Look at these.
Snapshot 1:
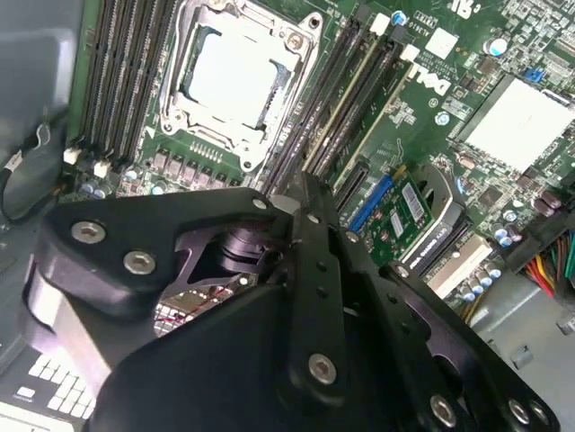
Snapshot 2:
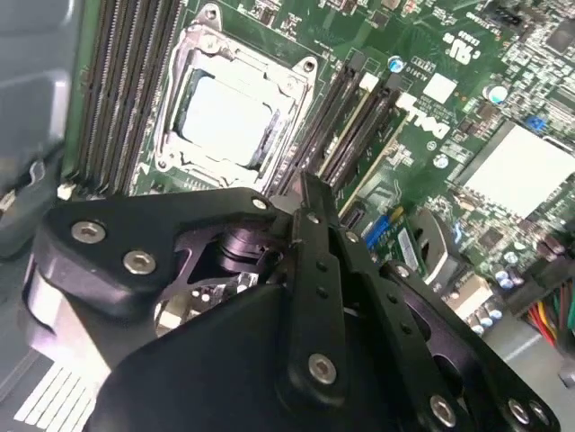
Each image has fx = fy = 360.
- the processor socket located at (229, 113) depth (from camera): 20cm.
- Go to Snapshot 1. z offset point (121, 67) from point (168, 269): 14cm.
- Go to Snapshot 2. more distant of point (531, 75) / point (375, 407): Point (531, 75).
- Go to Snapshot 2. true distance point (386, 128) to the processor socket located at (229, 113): 9cm.
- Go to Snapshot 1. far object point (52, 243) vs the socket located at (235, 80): The socket located at (235, 80).
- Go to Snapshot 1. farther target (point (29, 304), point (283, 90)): Point (283, 90).
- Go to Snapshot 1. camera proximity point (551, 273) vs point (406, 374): Point (406, 374).
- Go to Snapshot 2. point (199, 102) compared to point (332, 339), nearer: Point (332, 339).
